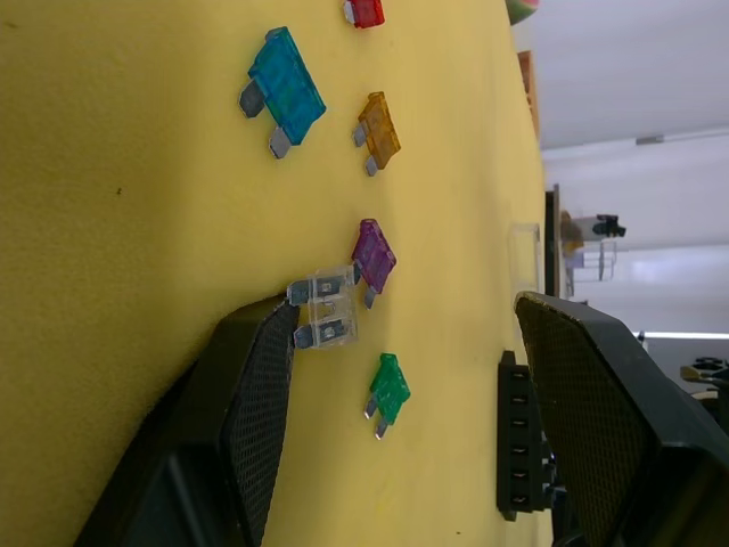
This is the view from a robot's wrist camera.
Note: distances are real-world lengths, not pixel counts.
Say how far pixel (493, 473) is from pixel (530, 333). 9.0 in.
Say how far pixel (246, 76) is from pixel (142, 325). 2.0 in.
Say how far pixel (284, 92) is from pixel (215, 180). 1.0 in.
